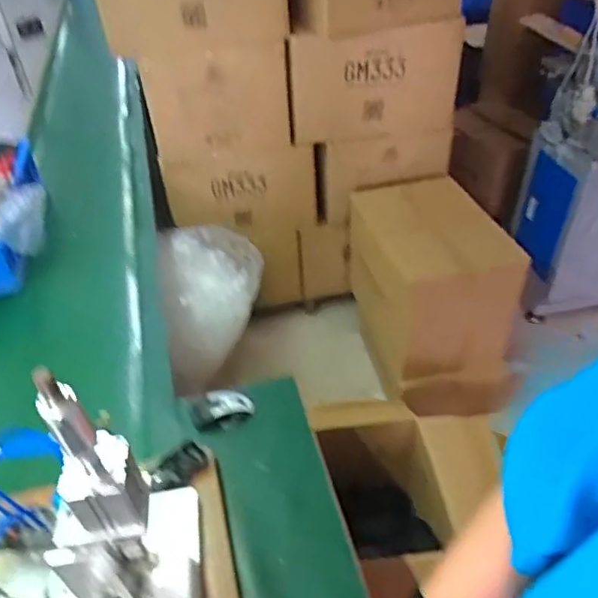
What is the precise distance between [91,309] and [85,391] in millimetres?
311

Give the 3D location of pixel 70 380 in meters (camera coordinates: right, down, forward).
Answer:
(-0.826, 0.297, 1.964)

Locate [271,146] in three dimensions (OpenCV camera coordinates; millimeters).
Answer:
(-90, -495, 1840)

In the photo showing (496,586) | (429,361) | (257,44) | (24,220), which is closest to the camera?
(496,586)

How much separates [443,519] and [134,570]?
3.050ft

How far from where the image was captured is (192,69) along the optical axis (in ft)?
5.306

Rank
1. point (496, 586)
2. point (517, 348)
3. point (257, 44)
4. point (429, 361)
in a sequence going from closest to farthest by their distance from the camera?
point (496, 586) < point (257, 44) < point (429, 361) < point (517, 348)

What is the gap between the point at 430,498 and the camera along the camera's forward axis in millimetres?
1415

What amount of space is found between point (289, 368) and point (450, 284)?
2.856 ft

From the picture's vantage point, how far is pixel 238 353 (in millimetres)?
2306

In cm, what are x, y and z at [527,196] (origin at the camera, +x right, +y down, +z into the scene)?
(90.5, -40.1, 227.2)

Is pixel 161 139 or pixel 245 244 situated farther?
pixel 161 139

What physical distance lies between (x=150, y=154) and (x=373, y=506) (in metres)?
1.337

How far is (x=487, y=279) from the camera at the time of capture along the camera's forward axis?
1.662m

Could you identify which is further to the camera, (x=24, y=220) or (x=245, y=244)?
(x=245, y=244)

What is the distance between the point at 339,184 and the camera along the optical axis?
194.7cm

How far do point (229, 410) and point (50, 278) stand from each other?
1.257 metres

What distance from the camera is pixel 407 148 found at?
1856mm

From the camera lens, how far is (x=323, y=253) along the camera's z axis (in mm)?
2169

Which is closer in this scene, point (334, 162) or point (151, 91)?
point (151, 91)

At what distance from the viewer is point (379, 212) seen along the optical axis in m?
1.737

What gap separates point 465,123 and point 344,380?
1.278 metres

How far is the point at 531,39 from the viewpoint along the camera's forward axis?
7.115 feet
